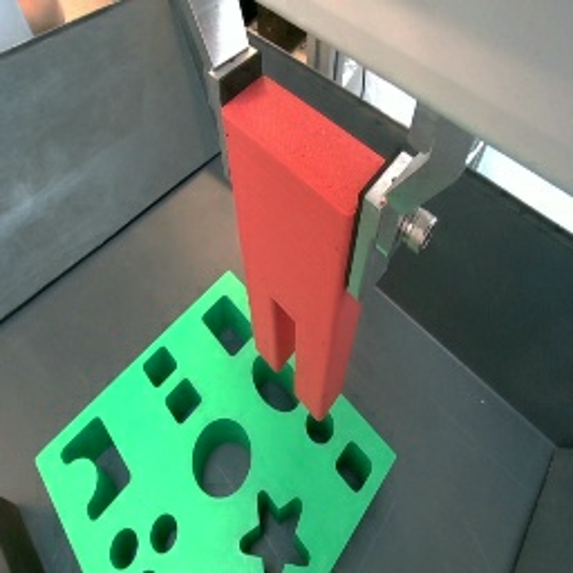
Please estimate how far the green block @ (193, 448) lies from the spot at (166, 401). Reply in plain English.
It comes to 4.6 centimeters.
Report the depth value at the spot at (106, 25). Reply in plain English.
I'd say 48.8 centimeters.
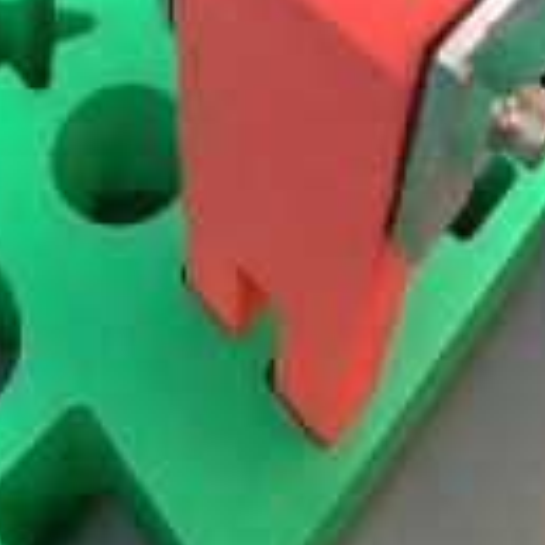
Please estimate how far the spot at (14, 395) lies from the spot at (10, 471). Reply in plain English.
It comes to 1.7 centimeters.
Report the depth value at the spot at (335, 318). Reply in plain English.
I'd say 15.4 centimeters.
